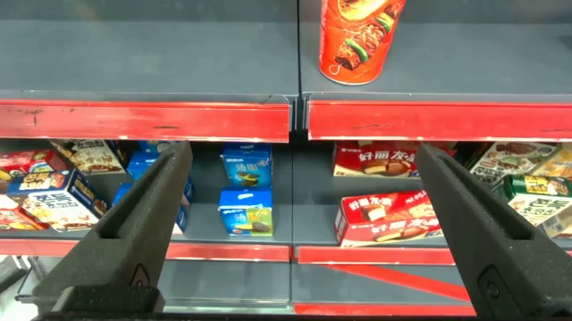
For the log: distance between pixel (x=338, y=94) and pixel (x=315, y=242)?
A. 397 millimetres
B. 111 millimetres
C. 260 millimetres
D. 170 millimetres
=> A
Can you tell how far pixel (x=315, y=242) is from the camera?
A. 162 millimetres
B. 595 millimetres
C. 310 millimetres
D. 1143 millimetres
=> B
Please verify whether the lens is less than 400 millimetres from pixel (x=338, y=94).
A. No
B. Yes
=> B
